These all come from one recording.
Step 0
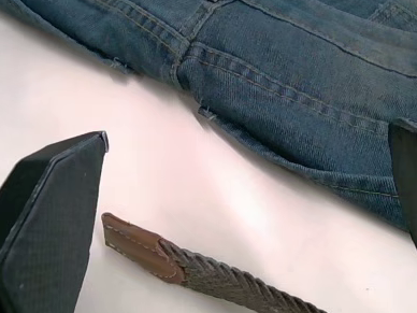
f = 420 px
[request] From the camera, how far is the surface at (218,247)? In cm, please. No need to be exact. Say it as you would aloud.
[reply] nineteen centimetres
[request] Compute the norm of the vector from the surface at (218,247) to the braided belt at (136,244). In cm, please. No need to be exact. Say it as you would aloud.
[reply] four centimetres
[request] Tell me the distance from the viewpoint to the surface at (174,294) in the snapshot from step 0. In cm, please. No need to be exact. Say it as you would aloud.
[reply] eighteen centimetres
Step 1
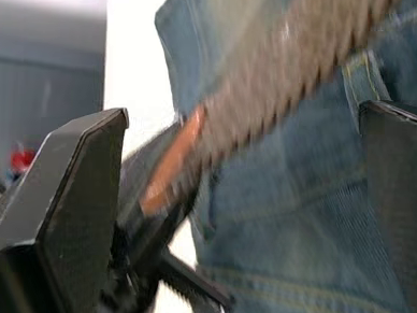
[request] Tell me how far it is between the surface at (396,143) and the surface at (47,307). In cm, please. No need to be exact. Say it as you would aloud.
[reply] seven centimetres
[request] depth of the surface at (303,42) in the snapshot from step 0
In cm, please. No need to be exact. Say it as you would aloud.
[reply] twenty-four centimetres
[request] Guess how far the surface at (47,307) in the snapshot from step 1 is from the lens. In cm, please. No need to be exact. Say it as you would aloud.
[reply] seven centimetres
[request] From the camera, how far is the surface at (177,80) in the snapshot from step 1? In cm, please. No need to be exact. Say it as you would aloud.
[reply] forty-six centimetres
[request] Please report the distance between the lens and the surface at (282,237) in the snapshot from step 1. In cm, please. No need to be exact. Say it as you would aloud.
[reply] twenty-three centimetres
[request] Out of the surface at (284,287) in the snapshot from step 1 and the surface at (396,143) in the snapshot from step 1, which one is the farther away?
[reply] the surface at (284,287) in the snapshot from step 1
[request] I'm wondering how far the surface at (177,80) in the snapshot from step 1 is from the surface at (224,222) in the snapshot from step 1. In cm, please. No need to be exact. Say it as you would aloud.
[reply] twenty-one centimetres
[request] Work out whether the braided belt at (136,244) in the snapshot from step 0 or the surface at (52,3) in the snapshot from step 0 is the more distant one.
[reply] the surface at (52,3) in the snapshot from step 0
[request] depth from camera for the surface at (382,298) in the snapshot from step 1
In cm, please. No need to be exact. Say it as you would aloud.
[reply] sixteen centimetres
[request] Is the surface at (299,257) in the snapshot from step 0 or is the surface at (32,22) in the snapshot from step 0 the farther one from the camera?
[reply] the surface at (32,22) in the snapshot from step 0
